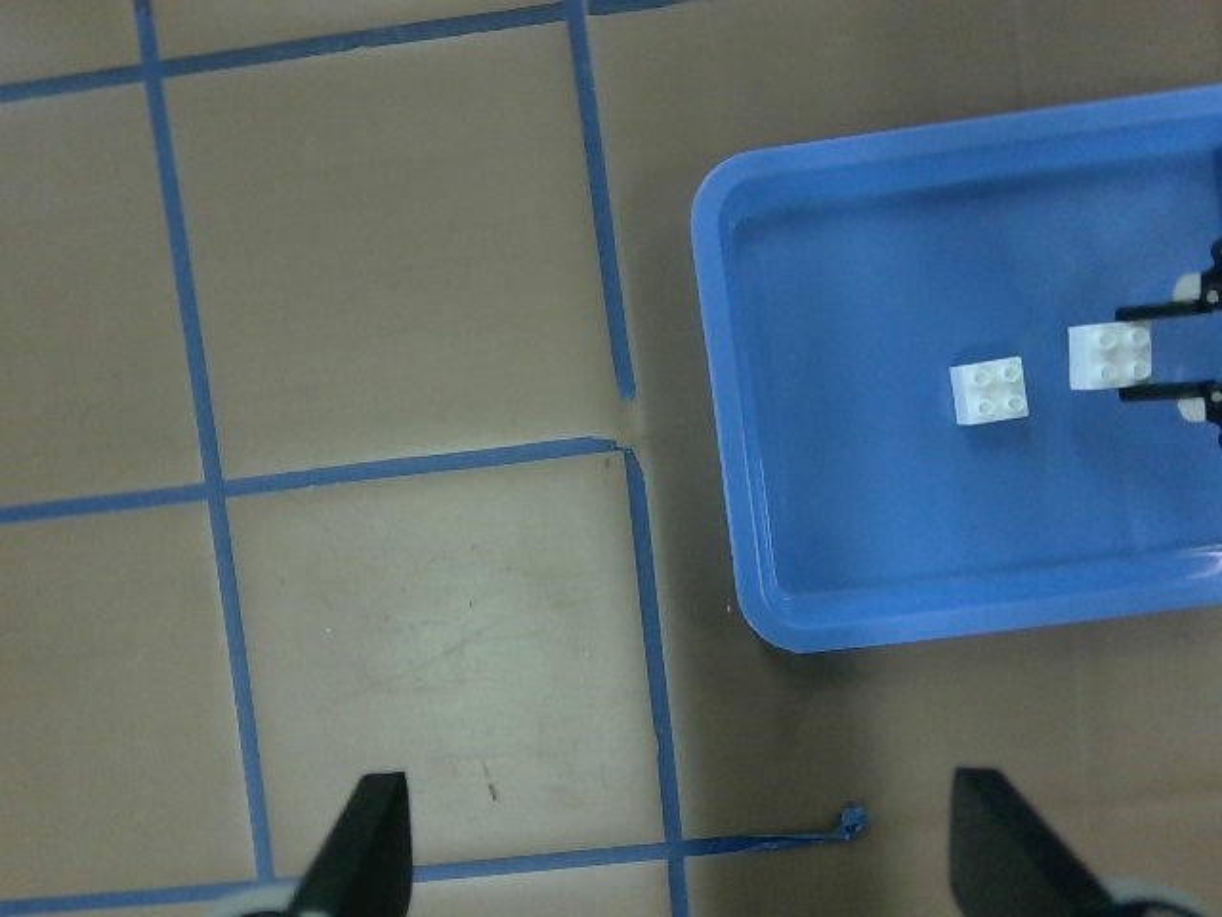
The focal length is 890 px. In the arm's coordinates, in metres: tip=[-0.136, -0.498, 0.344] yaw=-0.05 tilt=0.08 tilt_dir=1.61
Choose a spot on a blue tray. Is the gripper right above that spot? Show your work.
Blue tray: at (871, 262)
Spot straight below the gripper: (648, 543)
Offset right in the picture ≈ 0.127 m
Offset up in the picture ≈ 0.155 m
Picture right, in the arm's axes = (cos(yaw), sin(yaw)) = (cos(-0.05), sin(-0.05)) = (0.999, -0.050)
Picture up, in the arm's axes = (-sin(yaw), cos(yaw)) = (0.050, 0.999)
Move = offset right × picture right + offset up × picture up = 0.127 × (0.999, -0.050) + 0.155 × (0.050, 0.999) = (0.135, 0.148) m
Target = tip + move = (-0.136, -0.498) + (0.135, 0.148) = (-0.001, -0.350) m
Distance to move = √(0.135² + 0.148²) = 0.200 m
Lined up (within 0.02 m)? 0.200 ≥ 0.02, so no
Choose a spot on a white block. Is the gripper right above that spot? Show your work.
White block: at (990, 392)
Spot straight below the gripper: (648, 543)
Offset right in the picture ≈ 0.185 m
Offset up in the picture ≈ 0.080 m
Picture right, in the arm's axes = (cos(yaw), sin(yaw)) = (cos(-0.05), sin(-0.05)) = (0.999, -0.050)
Picture up, in the arm's axes = (-sin(yaw), cos(yaw)) = (0.050, 0.999)
Move = offset right × picture right + offset up × picture up = 0.185 × (0.999, -0.050) + 0.080 × (0.050, 0.999) = (0.189, 0.071) m
Target = tip + move = (-0.136, -0.498) + (0.189, 0.071) = (0.053, -0.427) m
Distance to move = √(0.189² + 0.071²) = 0.202 m
Lined up (within 0.02 m)? 0.202 ≥ 0.02, so no
